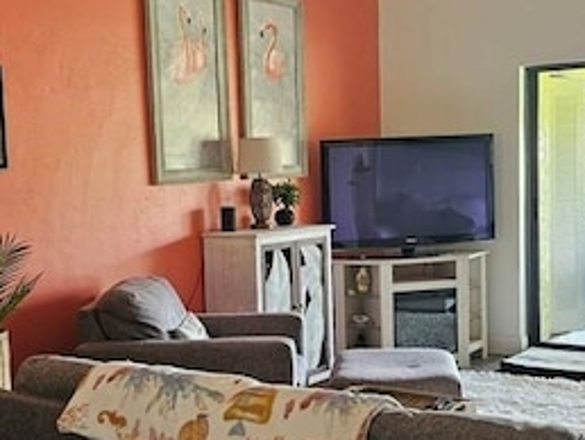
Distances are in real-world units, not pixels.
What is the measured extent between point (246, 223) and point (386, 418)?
142 inches

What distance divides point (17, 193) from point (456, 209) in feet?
9.94

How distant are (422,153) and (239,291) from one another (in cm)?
176

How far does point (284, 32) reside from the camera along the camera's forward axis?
18.6 ft

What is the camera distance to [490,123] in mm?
6244

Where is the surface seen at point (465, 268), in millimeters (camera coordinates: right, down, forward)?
(1120, 315, 6037)

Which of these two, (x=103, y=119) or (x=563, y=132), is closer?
(x=103, y=119)

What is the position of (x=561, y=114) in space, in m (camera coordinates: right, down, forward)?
(1.84, -0.72, 6.39)

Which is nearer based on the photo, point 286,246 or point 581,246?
point 286,246

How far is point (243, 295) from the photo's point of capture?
502 cm

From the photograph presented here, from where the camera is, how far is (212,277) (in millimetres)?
5142

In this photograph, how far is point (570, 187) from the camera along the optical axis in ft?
21.4

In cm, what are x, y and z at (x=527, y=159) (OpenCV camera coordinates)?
(157, -40, 625)

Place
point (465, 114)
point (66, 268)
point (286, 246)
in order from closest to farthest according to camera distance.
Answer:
point (66, 268) → point (286, 246) → point (465, 114)

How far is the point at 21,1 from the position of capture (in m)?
4.15

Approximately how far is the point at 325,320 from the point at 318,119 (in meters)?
1.34

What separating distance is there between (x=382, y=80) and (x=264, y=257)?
6.98 feet

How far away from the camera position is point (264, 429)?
1966 millimetres

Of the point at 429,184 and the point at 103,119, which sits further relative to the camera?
the point at 429,184

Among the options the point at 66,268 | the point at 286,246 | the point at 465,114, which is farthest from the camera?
the point at 465,114

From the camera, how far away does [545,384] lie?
211 inches

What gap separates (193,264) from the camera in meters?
5.11

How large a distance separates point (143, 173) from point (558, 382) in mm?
2640
